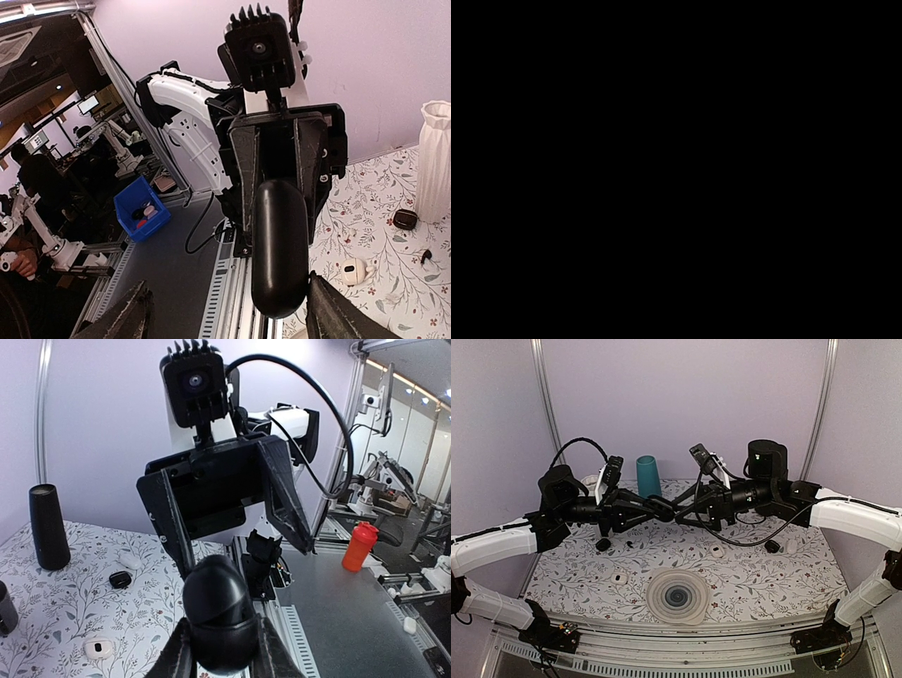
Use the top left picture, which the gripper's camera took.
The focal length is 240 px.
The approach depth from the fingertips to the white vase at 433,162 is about 0.210m.
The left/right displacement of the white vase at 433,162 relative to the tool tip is 0.347m right.
